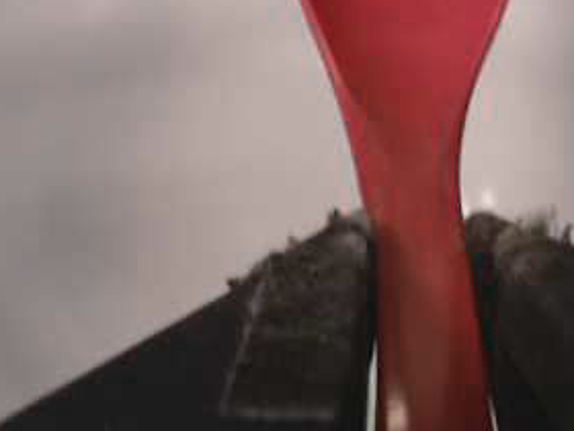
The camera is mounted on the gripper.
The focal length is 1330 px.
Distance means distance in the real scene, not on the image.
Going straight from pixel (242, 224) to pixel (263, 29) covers 45 millimeters.
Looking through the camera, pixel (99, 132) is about 291 millimeters away.
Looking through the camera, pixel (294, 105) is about 300 millimeters away.
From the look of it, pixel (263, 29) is 300 millimeters from the camera.
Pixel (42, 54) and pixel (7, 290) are 50 millimeters apart.
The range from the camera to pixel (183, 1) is 293 millimeters.
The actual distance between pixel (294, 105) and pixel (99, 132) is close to 44 millimeters.
